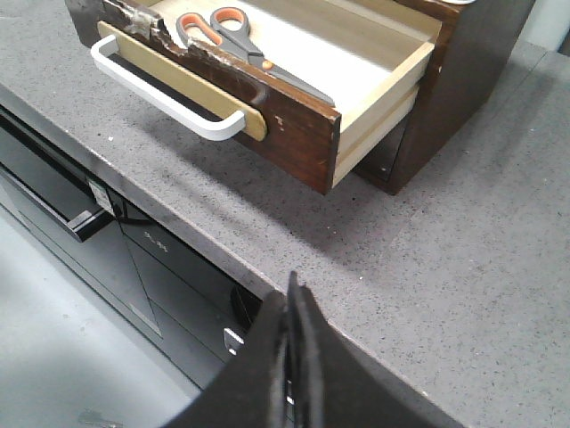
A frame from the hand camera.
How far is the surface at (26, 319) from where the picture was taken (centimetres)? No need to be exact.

124 centimetres.

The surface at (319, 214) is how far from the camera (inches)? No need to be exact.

18 inches.

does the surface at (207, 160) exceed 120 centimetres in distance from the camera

No.

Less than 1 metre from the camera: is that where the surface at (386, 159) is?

Yes.

